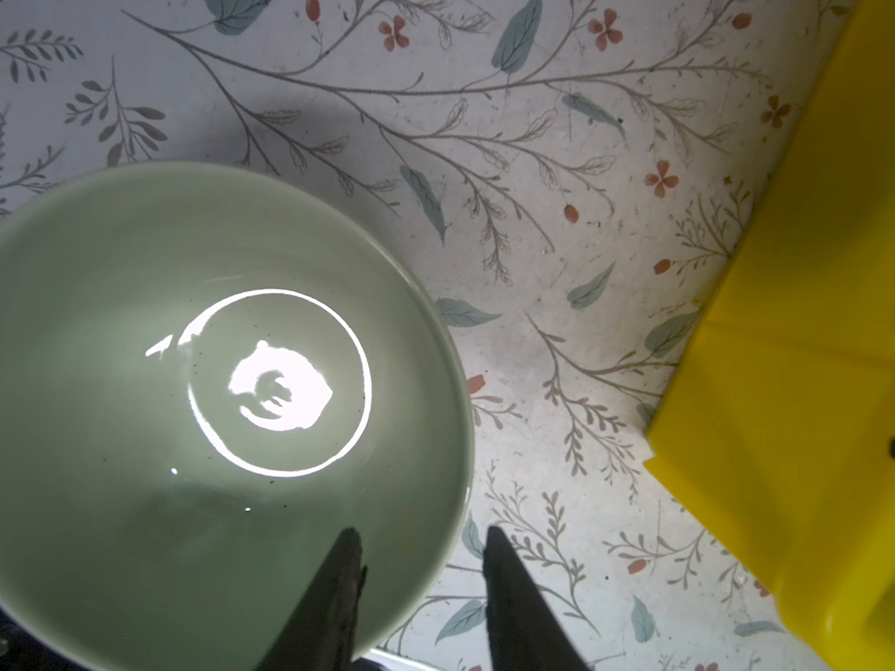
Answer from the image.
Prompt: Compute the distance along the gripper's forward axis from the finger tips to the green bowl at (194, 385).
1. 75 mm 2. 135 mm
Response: 1

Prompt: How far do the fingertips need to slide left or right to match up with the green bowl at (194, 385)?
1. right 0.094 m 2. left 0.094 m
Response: 2

